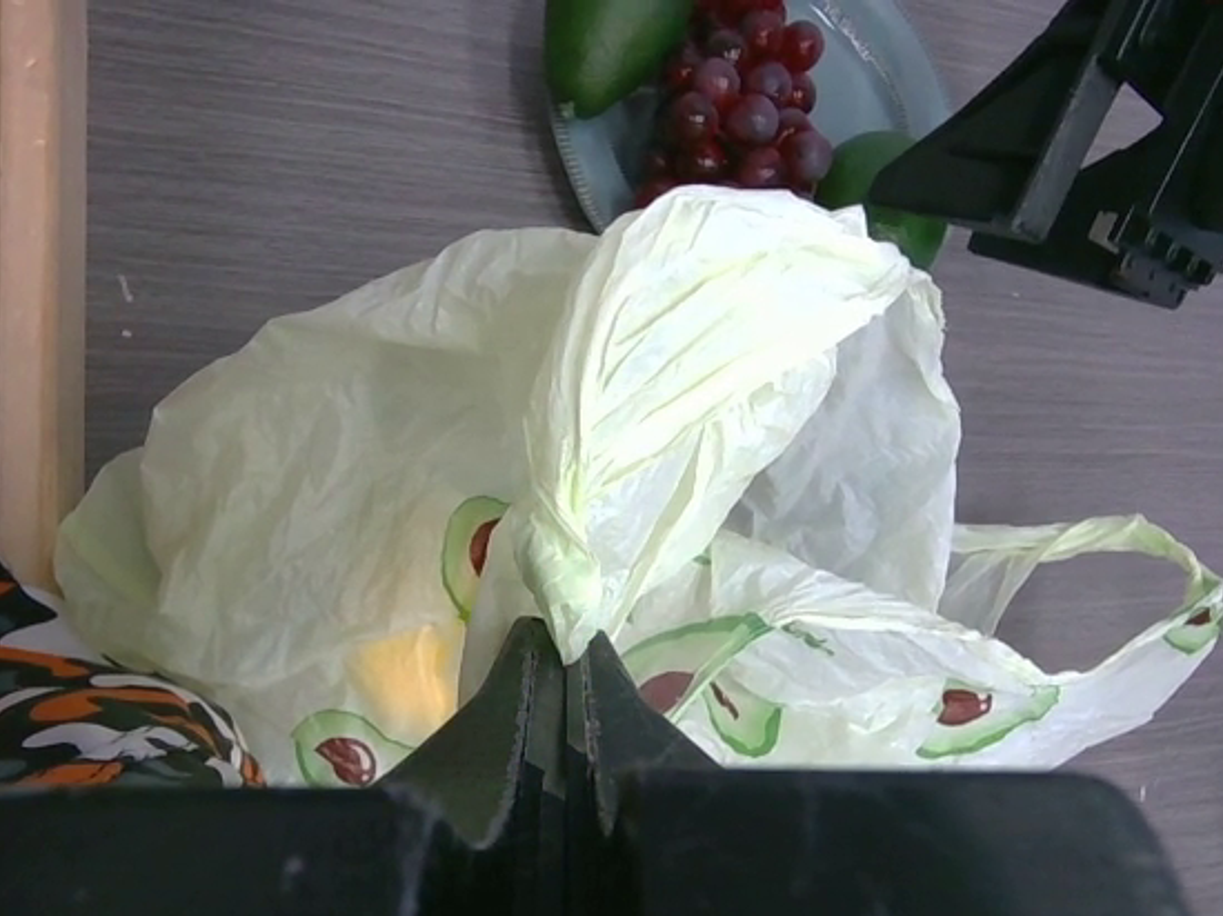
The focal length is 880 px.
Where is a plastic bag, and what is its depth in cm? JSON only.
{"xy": [670, 432], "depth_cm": 14.6}
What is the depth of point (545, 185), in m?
0.39
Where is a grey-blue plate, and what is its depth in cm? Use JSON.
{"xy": [877, 78], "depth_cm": 44.5}
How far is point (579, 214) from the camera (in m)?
0.40
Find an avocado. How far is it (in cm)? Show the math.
Position in the image: (605, 45)
Edges: (545, 58), (665, 58)
Size in pixels = 665 - 545 = 120 px
Physical size ~ 5.0 cm
Depth = focal length * physical size / size in pixels = 880 * 5.0 / 120 = 36.7 cm
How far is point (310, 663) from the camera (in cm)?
27.2
